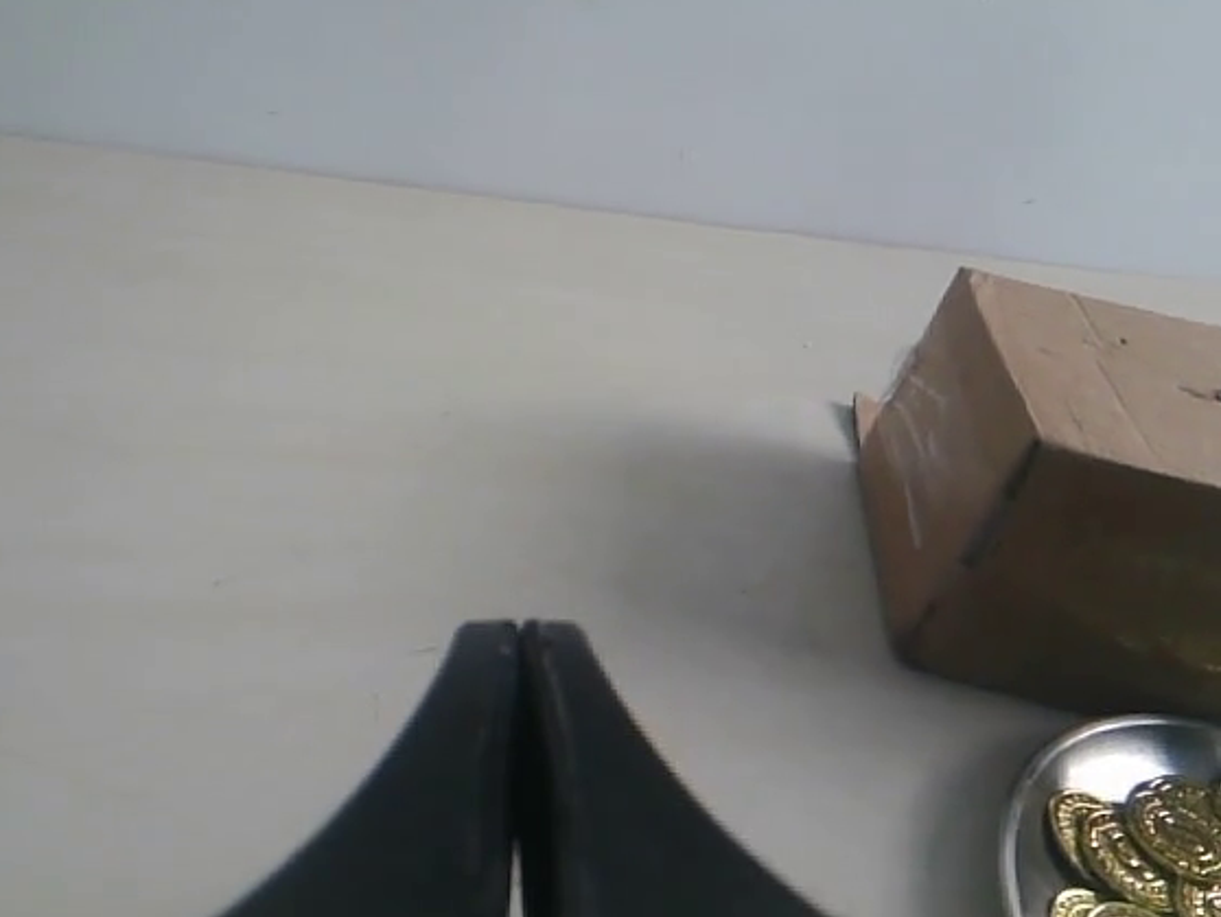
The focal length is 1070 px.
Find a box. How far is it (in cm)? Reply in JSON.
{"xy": [1040, 451], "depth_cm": 33.6}
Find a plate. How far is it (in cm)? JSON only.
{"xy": [1108, 756], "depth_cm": 36.0}
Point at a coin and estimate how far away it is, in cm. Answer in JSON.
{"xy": [1114, 856], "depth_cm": 33.1}
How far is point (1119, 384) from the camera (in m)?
0.381
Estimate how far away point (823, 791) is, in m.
0.339
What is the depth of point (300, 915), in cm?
6.4
